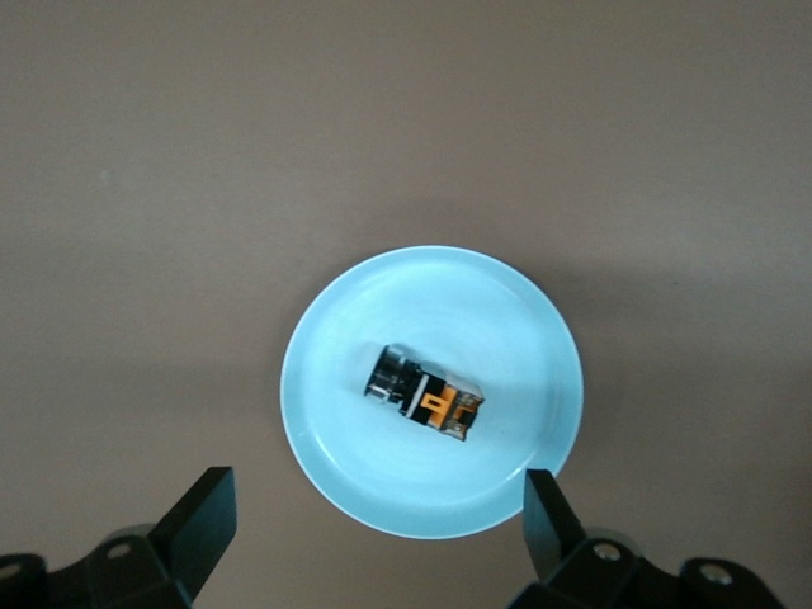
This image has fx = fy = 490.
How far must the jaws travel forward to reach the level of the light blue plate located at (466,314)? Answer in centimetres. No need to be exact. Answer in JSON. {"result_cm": 15}
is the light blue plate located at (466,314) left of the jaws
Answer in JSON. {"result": false}
